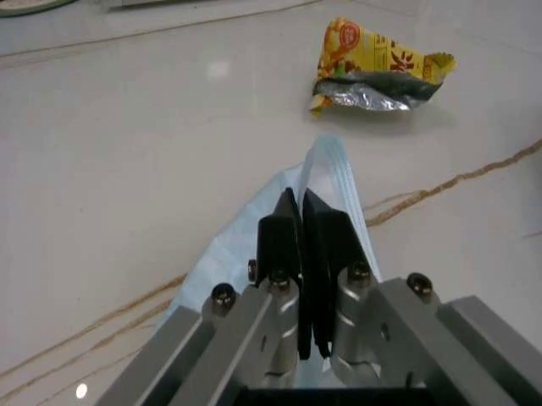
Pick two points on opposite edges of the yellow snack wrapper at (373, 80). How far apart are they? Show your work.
Actual size ≈ 8.8 cm
Opposite edges: (319, 61), (428, 99)
Size in the image = √((428 − 319)² + (99 − 61)²) = 115 px
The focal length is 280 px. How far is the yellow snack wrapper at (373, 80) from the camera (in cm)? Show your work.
Distance = focal length × actual size / size in the image = 280 × 8.8 / 115 = 21.4 cm
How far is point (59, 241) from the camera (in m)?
0.180
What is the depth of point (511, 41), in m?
0.281
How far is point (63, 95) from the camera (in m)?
0.283
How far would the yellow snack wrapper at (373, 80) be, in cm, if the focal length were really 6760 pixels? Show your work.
Distance = focal length × actual size / size in the image = 6760 × 8.8 / 115 = 517.3 cm
